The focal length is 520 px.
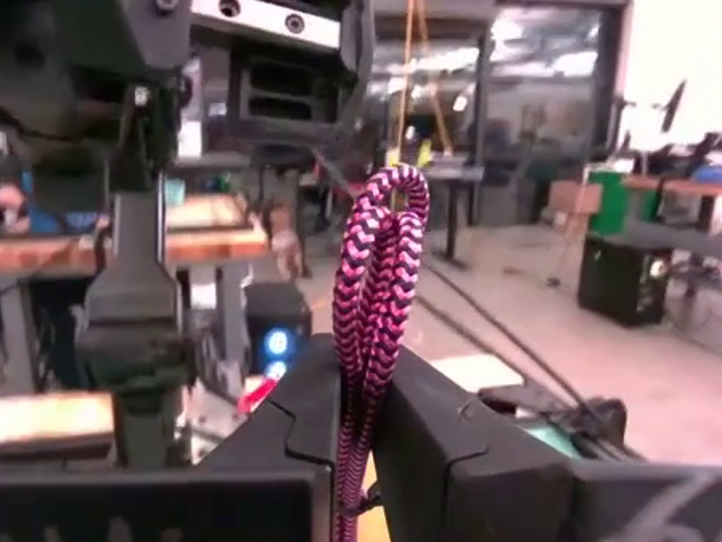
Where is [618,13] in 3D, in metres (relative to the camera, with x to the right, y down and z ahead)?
(2.266, -2.281, 4.843)

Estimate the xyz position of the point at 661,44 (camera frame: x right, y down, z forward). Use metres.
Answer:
(2.322, -1.762, 4.274)

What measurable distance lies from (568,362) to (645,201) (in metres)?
1.45

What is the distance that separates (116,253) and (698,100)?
4369mm

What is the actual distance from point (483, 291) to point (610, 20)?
3000mm

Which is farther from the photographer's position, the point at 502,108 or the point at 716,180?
the point at 502,108

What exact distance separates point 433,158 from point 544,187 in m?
1.54

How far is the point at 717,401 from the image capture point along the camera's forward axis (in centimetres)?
221.0

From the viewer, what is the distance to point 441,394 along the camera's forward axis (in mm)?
78

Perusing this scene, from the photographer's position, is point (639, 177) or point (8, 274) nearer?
point (8, 274)

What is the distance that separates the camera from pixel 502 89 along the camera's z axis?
4758 millimetres

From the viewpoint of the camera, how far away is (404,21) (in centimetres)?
425.9

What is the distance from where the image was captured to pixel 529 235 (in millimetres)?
5294

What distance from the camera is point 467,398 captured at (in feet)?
0.26

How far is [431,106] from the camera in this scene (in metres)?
4.47

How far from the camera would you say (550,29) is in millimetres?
4747

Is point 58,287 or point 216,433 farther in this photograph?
point 58,287
